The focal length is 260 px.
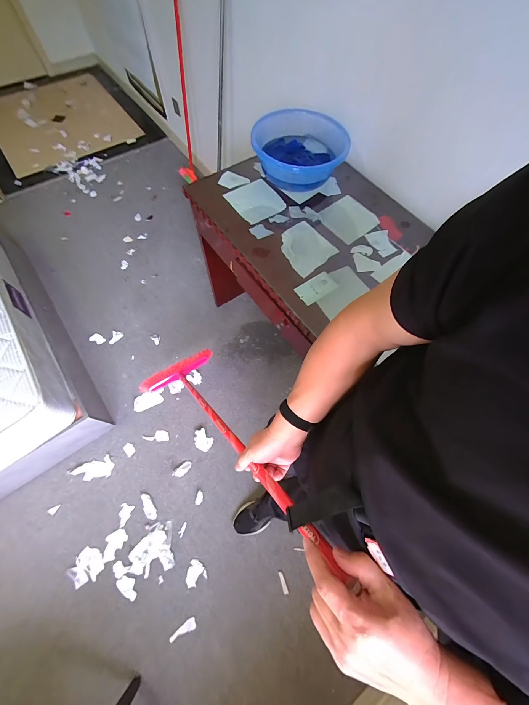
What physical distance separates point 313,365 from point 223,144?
5.478 feet

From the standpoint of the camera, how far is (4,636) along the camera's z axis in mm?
1010

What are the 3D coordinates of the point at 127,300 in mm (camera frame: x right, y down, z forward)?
(-821, -311, 1571)

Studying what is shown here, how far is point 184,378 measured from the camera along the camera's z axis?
109.2cm

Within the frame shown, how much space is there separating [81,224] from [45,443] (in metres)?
1.572

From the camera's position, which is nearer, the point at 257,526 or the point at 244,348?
the point at 257,526

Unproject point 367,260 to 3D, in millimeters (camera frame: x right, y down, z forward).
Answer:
(321, -288, 819)

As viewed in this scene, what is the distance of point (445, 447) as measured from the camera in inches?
8.66

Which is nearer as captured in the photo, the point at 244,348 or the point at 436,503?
the point at 436,503

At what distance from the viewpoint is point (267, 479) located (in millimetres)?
476

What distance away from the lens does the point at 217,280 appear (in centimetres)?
141.9

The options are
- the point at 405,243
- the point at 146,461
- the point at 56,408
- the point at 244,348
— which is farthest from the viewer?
the point at 244,348

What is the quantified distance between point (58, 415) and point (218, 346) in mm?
769

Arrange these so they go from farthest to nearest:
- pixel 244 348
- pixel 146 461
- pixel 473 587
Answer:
pixel 244 348, pixel 146 461, pixel 473 587

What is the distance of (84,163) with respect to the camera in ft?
6.879

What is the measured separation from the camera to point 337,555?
1.059 ft

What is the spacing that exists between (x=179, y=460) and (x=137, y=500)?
0.245m

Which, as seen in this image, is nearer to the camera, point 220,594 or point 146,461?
point 220,594

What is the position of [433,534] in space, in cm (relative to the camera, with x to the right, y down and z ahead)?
(15.3, 16.4, 23.7)

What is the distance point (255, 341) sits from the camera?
1526 millimetres

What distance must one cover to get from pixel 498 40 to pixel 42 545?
1.955 meters

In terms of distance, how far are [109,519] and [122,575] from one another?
0.220 metres

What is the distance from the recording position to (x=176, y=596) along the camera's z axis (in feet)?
3.446
